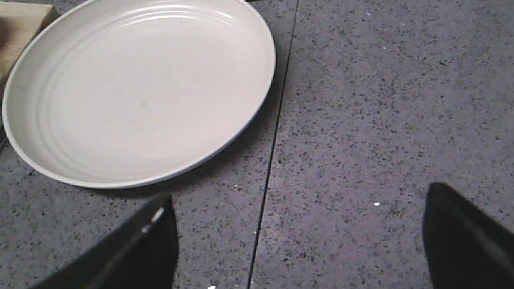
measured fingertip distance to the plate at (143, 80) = 28.7 centimeters
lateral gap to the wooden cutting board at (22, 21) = Left by 24.4 centimeters
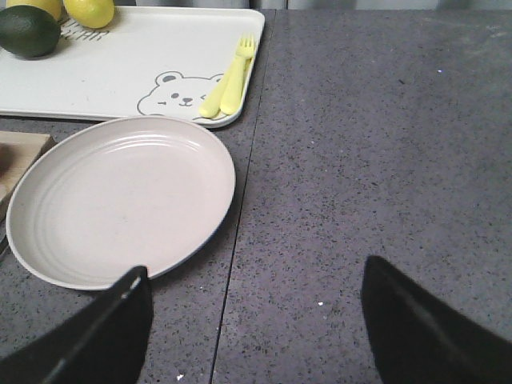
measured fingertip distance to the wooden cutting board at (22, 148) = 39.5 centimeters
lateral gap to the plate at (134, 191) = Left by 12.1 centimeters
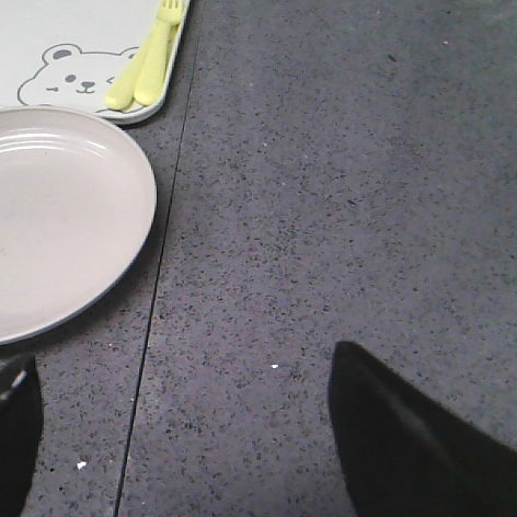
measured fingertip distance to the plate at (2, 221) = 28.7 centimeters
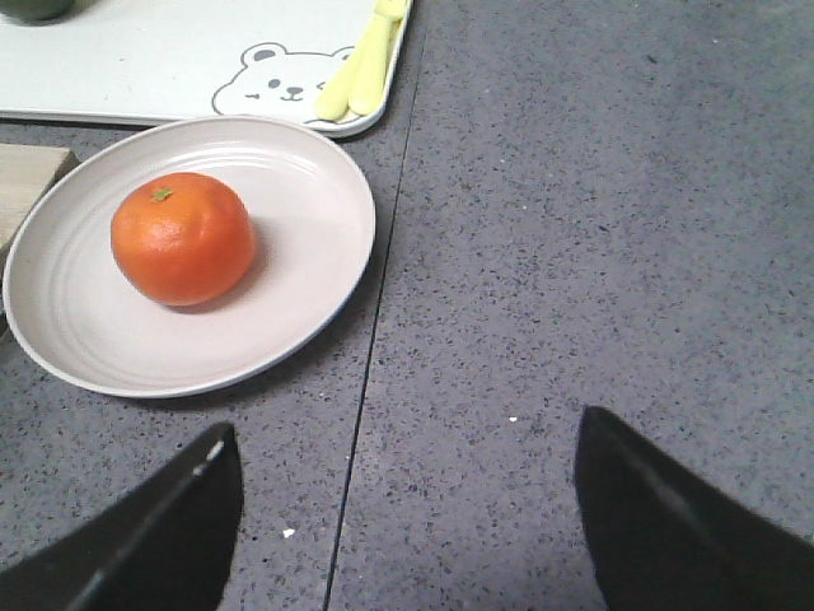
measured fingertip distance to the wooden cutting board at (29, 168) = 39.4 centimeters
